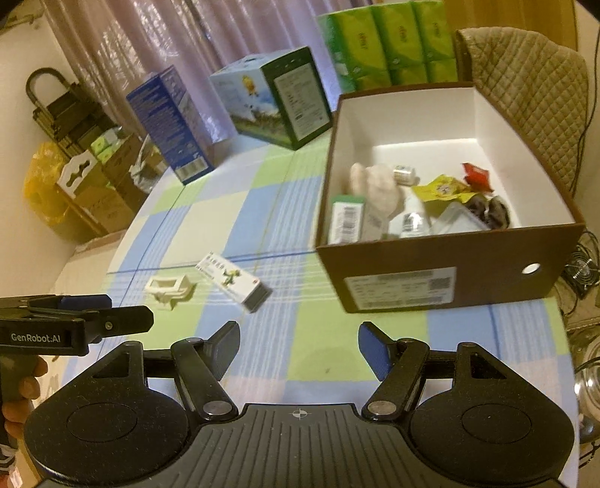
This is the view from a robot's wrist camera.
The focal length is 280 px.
The spot at pixel 443,55 or the spot at pixel 366,366: which one is nearer the camera? Reply in plain English.
I'd say the spot at pixel 366,366.
the spot at pixel 399,155 further from lens than the brown box located at 446,271
Return a boolean.
True
Let me know the depth of the spot at pixel 533,264. In metres, please. Reply in plain English.
That's 0.19 metres.
From the camera's point of view, which is nearer: the spot at pixel 530,229 or the spot at pixel 214,217? Reply in plain English.
The spot at pixel 530,229, by the look of it.
